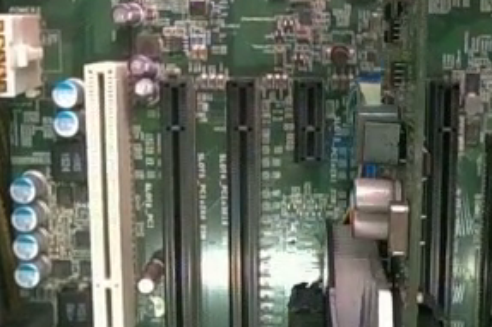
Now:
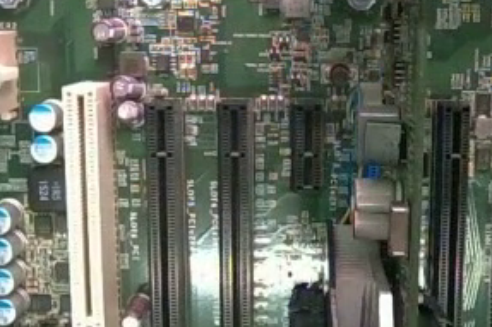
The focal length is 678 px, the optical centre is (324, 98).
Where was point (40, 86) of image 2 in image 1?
[62, 66]
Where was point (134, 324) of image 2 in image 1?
[149, 286]
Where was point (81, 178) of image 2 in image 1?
[101, 150]
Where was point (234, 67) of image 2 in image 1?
[241, 48]
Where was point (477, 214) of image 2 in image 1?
[467, 186]
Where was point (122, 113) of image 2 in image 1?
[139, 90]
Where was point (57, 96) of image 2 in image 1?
[78, 75]
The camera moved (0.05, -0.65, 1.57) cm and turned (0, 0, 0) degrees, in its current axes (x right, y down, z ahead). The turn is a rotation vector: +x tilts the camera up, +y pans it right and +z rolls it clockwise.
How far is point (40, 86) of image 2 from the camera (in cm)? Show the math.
In image 1: (62, 66)
Lens distortion: small
Corrected for the turn = (62, 66) rotated by (0, 0, 0) degrees = (62, 66)
Shift in x = 62 - 40 = 22 px
Pixels from centre = 62 - 324 = -262 px
Depth = (focal length * move right - pixels from centre * move ahead) / shift = (678 * 0.05 - (-262) * 1.57) / 22 = (33.9 - (-411.34)) / 22 = 445.24 / 22 = 20.2 cm
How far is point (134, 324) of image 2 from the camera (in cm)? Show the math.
In image 1: (149, 286)
Lens distortion: small
Corrected for the turn = (149, 286) rotated by (0, 0, 0) degrees = (149, 286)
Shift in y = 286 - 324 = -38 px
Pixels from centre = 286 - 98 = 188 px
Depth = (focal length * move down - pixels from centre * move ahead) / shift = (678 * (-0.65) - 188 * 1.57) / (-38) = (-440.7 - 295.16) / (-38) = -735.86 / (-38) = 19.4 cm
